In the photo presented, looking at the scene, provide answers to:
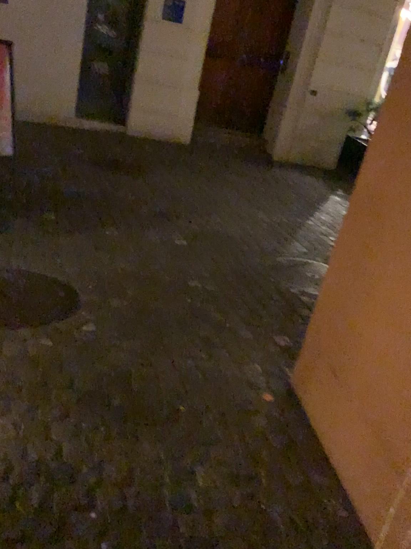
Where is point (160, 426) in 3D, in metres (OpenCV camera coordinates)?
(-0.17, 0.57, 2.14)

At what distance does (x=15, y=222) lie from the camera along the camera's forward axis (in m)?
3.87

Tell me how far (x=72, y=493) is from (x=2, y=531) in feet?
0.75

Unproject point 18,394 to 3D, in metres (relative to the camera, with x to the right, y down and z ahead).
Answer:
(-0.69, 0.44, 2.13)

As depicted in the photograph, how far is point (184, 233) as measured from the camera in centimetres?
437

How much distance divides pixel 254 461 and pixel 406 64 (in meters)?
1.50

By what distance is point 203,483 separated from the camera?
6.30 feet

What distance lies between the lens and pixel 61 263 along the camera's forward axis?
3.36 metres

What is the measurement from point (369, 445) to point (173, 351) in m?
1.05

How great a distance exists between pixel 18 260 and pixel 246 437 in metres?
1.79

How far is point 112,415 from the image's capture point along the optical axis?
213 centimetres

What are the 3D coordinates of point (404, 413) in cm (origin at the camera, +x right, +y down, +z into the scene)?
(60, 42, 173)

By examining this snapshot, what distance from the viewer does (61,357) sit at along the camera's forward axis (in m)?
2.42

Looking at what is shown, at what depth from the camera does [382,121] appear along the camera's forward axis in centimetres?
206

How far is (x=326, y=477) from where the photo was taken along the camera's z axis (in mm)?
2071

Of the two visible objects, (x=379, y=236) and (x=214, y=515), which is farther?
(x=379, y=236)

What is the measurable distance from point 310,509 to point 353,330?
638 millimetres

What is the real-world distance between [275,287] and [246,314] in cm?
55

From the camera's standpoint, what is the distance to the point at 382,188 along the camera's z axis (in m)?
2.01
